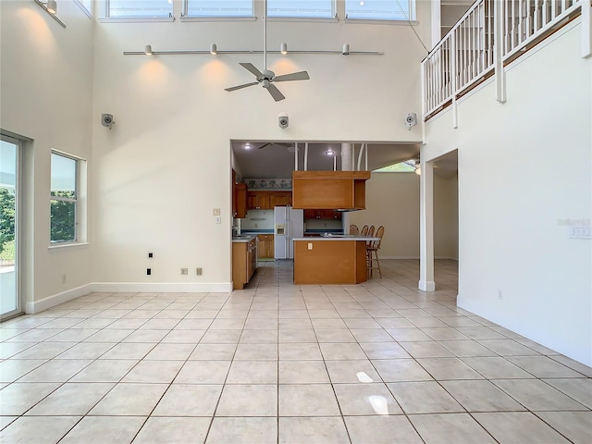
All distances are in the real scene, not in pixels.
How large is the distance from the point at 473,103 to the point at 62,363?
16.6 feet

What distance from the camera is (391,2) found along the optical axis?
5.13 metres

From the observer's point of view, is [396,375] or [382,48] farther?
[382,48]

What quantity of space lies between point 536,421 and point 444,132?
3.80 meters

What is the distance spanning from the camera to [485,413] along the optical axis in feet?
5.66

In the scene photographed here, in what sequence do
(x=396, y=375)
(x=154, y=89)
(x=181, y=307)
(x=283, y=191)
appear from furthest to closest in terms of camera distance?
(x=283, y=191), (x=154, y=89), (x=181, y=307), (x=396, y=375)

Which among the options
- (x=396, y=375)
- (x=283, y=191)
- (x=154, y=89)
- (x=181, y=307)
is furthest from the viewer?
(x=283, y=191)

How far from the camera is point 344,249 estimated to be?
18.5 ft

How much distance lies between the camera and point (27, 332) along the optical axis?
9.91ft

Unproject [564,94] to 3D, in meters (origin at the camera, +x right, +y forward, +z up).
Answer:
(2.27, 2.50, 1.07)

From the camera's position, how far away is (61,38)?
4.12m

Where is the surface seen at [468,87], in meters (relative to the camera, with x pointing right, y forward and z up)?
(2.23, 3.84, 1.74)

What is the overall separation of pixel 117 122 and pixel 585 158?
5.84 m

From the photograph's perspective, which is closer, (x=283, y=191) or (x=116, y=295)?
(x=116, y=295)

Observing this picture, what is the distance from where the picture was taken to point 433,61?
4.76 metres

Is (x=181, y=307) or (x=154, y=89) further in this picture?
(x=154, y=89)

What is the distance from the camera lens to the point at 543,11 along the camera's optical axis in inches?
106

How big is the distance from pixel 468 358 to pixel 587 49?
2.58 metres

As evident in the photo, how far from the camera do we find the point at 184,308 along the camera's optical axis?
395 cm

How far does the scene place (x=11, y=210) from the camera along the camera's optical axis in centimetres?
347

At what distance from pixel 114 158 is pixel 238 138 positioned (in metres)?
2.03

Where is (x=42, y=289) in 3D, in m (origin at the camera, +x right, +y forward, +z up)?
(-3.24, 3.78, -0.87)

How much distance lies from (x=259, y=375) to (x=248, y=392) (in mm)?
227
